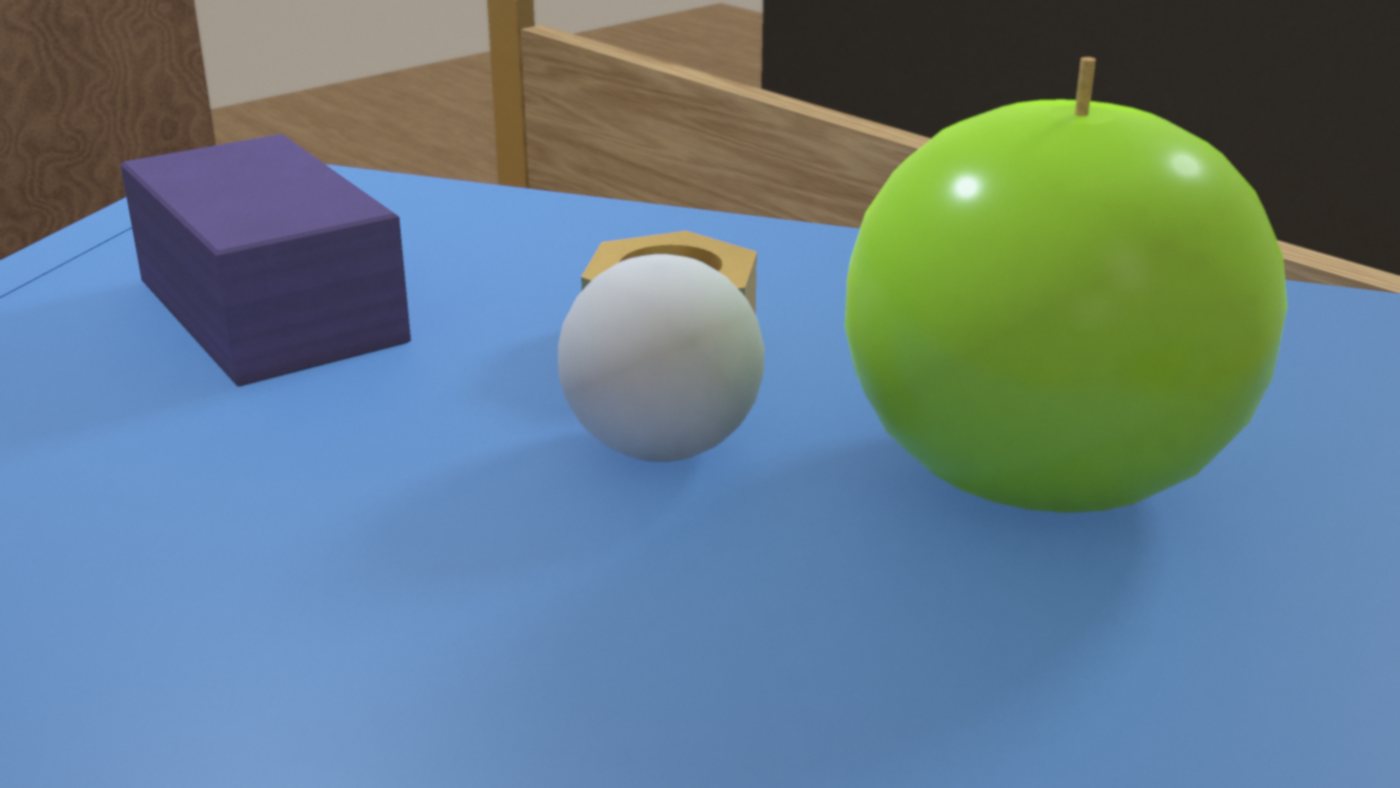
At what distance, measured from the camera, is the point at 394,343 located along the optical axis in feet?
1.19

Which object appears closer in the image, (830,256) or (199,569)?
(199,569)

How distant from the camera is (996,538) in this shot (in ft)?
0.95

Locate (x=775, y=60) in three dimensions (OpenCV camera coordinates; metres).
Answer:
(0.084, -0.369, 1.669)

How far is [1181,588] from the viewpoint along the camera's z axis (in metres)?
0.27

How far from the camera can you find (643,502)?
0.30 m

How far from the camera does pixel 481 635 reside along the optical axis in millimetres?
261

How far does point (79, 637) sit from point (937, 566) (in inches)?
6.02

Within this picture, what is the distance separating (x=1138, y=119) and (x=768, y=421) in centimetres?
10.2

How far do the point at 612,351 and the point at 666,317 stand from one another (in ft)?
0.04

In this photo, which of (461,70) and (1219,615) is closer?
(1219,615)

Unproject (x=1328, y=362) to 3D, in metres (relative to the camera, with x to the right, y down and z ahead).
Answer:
(0.149, -0.007, 0.357)

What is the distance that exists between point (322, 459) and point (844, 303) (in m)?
0.14

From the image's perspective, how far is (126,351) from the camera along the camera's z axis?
1.185 feet

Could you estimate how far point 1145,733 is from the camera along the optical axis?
9.38 inches

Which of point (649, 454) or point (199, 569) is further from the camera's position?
point (649, 454)

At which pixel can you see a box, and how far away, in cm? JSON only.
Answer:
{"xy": [268, 256], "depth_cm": 33.6}

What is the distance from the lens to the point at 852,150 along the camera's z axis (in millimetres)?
936
